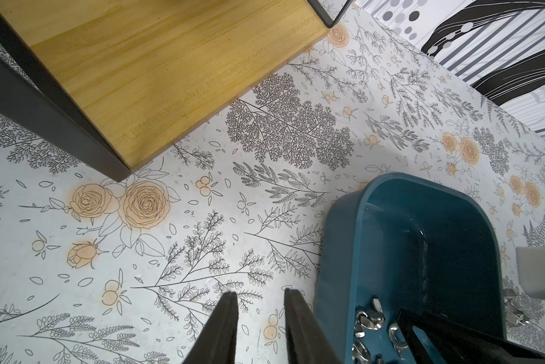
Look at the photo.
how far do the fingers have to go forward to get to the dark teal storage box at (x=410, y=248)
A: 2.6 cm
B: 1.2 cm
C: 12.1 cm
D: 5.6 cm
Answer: C: 12.1 cm
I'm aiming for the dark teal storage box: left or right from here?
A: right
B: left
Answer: A: right
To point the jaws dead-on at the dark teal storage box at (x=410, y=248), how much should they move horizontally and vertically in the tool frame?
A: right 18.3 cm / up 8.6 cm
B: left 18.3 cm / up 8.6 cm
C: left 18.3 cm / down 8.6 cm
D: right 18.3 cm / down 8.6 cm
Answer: D: right 18.3 cm / down 8.6 cm
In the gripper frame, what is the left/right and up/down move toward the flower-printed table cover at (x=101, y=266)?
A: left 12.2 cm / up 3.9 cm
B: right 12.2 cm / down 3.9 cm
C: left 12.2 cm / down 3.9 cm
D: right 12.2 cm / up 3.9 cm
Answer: C: left 12.2 cm / down 3.9 cm
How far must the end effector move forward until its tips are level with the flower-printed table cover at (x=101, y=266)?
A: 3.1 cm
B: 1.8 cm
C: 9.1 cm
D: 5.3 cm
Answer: D: 5.3 cm
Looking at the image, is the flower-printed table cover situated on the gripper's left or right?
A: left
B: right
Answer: A: left
